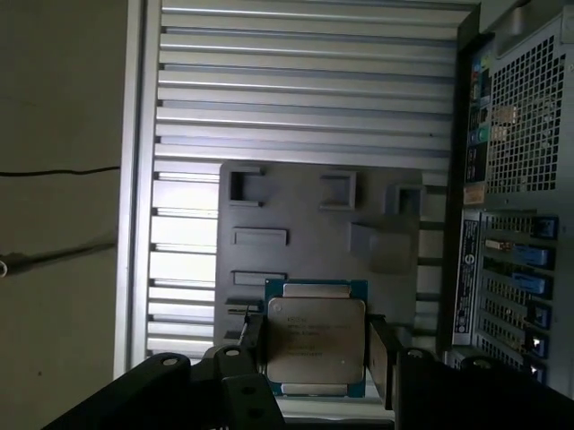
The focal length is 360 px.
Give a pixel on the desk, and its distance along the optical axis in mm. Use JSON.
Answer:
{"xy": [296, 81], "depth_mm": 383}

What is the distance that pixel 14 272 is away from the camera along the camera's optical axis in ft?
1.62

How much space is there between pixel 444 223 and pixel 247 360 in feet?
1.10

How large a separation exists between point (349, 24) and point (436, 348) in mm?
364

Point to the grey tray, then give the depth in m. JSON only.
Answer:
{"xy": [305, 206], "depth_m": 0.381}

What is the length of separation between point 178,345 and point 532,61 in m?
0.43

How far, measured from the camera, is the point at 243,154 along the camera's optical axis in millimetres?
386

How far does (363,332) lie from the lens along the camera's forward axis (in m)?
0.15

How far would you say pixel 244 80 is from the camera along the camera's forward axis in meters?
0.38

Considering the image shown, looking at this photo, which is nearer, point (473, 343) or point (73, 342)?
point (473, 343)

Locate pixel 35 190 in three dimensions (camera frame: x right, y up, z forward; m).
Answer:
(-0.882, 0.101, 1.225)

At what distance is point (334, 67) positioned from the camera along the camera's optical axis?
0.38 meters

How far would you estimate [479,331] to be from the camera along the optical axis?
0.36m

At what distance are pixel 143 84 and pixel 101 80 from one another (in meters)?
1.01

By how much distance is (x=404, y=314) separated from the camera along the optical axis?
38.5 cm

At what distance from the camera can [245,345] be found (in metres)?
0.12

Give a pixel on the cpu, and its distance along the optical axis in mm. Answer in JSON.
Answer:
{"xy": [316, 339], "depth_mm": 154}

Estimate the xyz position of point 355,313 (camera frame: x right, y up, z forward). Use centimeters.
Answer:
(3.0, -4.1, 15.5)

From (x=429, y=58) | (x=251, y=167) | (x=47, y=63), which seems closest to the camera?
(x=251, y=167)

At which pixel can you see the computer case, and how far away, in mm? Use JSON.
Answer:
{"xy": [516, 134], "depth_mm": 284}

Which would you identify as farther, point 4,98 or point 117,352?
point 4,98
